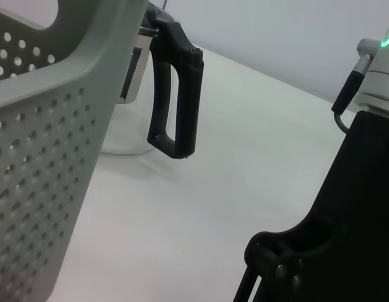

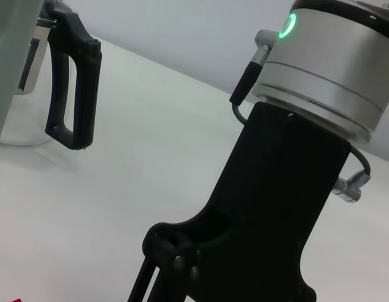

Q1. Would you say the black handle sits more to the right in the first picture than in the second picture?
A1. Yes.

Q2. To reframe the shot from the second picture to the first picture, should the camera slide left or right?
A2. Left.

